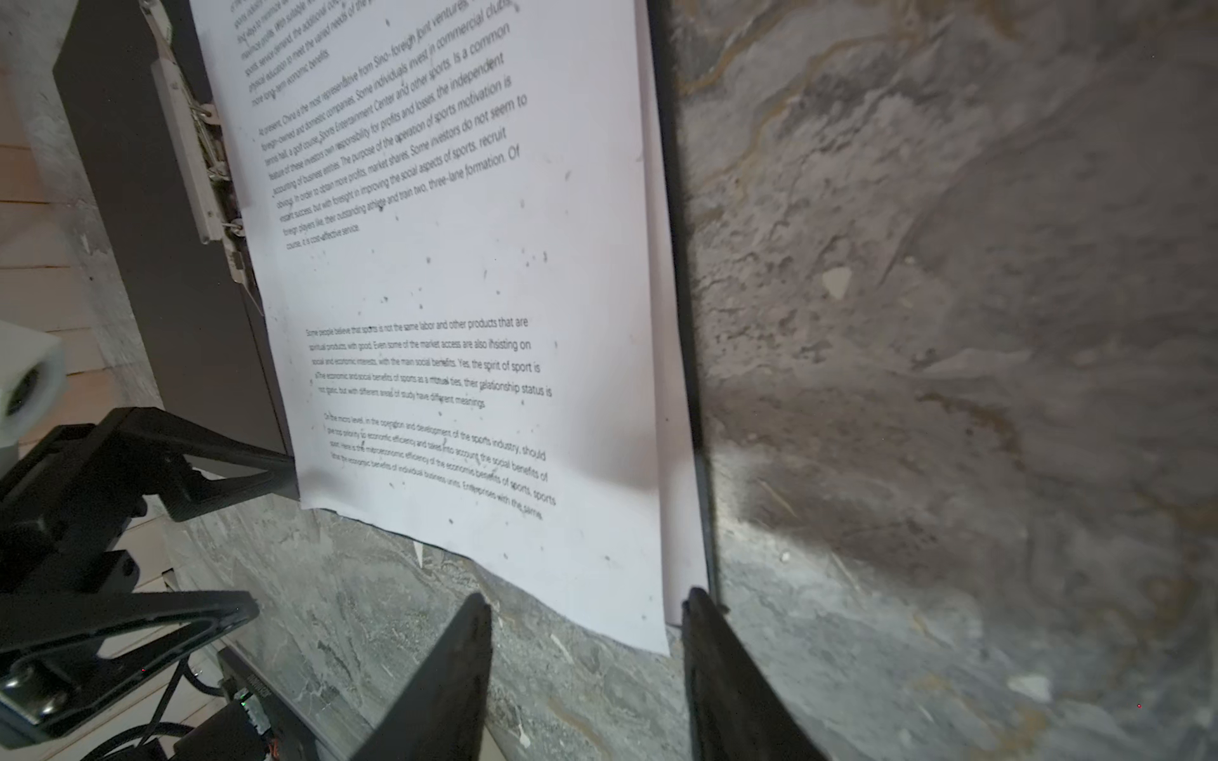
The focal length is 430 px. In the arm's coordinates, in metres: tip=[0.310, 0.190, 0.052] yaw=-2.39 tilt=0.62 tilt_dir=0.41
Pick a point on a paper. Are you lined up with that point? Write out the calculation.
Paper: at (433, 136)
Where the gripper would land if lowered straight down: (641, 533)
Offset right in the picture ≈ -0.075 m
Offset up in the picture ≈ 0.104 m
Picture right, in the arm's axes = (cos(yaw), sin(yaw)) = (cos(-2.39), sin(-2.39)) = (-0.731, -0.683)
Picture up, in the arm's axes = (-sin(yaw), cos(yaw)) = (0.683, -0.731)
Move = offset right × picture right + offset up × picture up = -0.075 × (-0.731, -0.683) + 0.104 × (0.683, -0.731) = (0.126, -0.025) m
Target = tip + move = (0.310, 0.190) + (0.126, -0.025) = (0.436, 0.165) m
Length of the move = √(0.126² + (-0.025)²) = 0.128 m
Lined up (within 0.02 m)? 0.128 ≥ 0.02, so no
